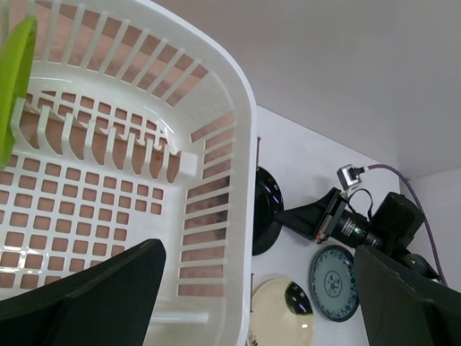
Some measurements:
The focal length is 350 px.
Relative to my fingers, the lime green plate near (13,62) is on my left.
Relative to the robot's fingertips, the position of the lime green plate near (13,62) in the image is higher.
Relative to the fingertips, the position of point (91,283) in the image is lower.
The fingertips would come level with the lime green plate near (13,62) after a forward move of 19 cm.
